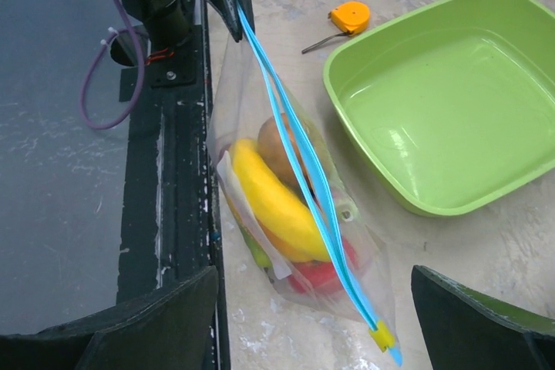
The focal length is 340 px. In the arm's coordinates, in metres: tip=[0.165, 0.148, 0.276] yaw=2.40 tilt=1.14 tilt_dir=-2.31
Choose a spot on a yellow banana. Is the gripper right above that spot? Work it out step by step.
Yellow banana: at (282, 212)
Where the gripper would land: (316, 309)
Error right in the picture: about -0.027 m
Error up in the picture: about 0.066 m
Picture right, in the arm's axes = (cos(yaw), sin(yaw)) = (cos(2.40), sin(2.40)) = (-0.737, 0.675)
Picture up, in the arm's axes = (-sin(yaw), cos(yaw)) = (-0.675, -0.737)
Move = error right * picture right + error up * picture up = -0.027 * (-0.737, 0.675) + 0.066 * (-0.675, -0.737) = (-0.025, -0.067) m
New position = tip + move = (0.165, 0.148) + (-0.025, -0.067) = (0.140, 0.081) m
Distance to move = sqrt((-0.025)^2 + (-0.067)^2) = 0.072 m
Lined up (within 0.02 m)? 0.072 >= 0.02, so no
